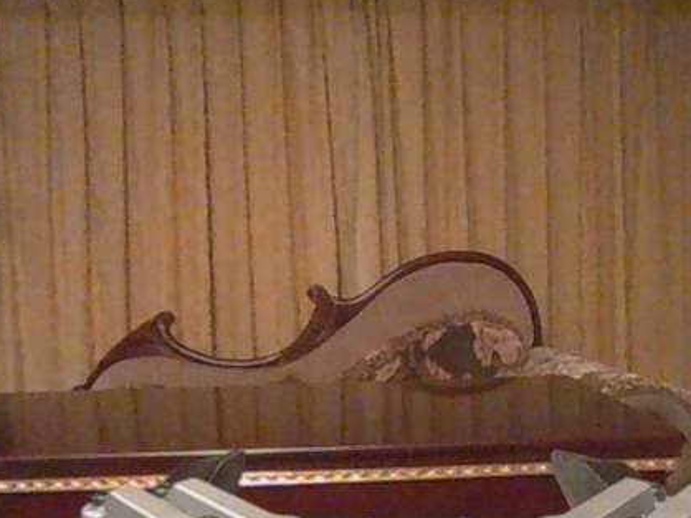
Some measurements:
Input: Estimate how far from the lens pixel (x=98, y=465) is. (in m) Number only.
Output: 0.73
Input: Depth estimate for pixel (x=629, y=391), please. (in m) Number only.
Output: 1.46
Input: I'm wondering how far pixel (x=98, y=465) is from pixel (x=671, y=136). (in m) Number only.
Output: 2.89
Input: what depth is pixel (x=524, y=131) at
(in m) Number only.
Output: 2.90
